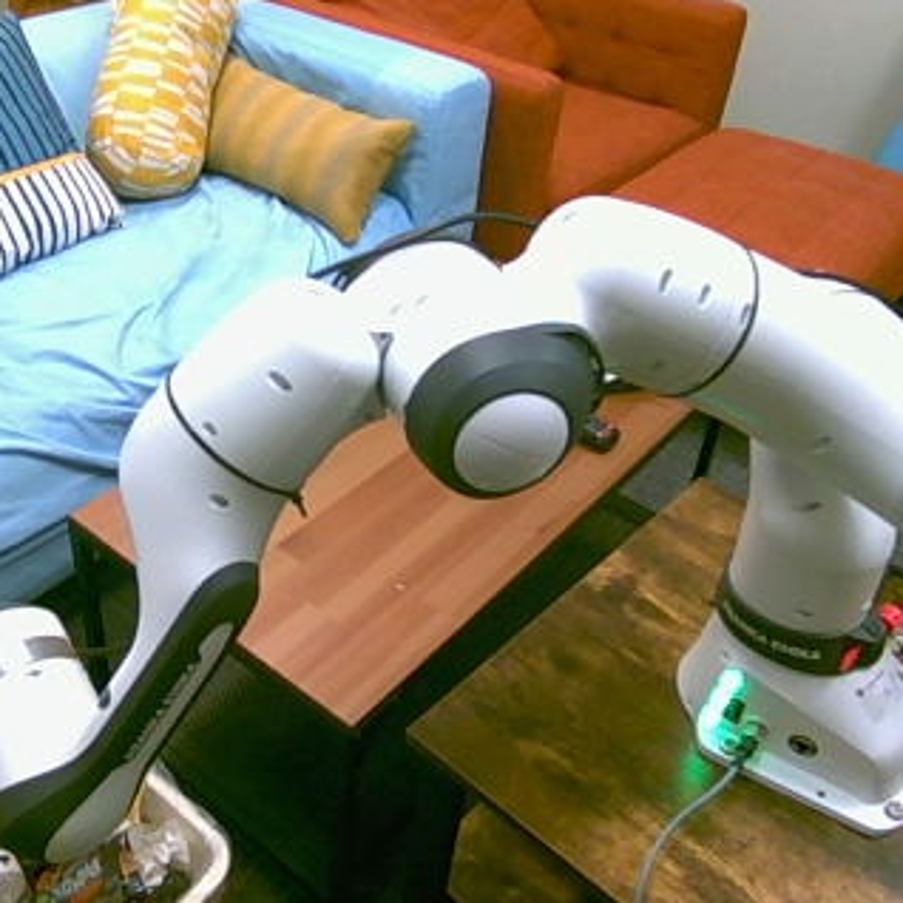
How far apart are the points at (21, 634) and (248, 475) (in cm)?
22.2
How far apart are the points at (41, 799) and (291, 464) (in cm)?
26.3
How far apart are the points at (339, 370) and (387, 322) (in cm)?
4.8
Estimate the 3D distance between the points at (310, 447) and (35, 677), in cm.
25.3
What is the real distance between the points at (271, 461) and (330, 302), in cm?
10.3
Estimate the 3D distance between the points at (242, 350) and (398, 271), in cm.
12.5
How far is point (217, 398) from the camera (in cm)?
67.6
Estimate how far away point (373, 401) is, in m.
0.72
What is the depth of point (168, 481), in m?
0.69
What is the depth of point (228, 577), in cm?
68.8
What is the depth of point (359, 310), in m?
0.69
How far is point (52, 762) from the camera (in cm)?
71.7
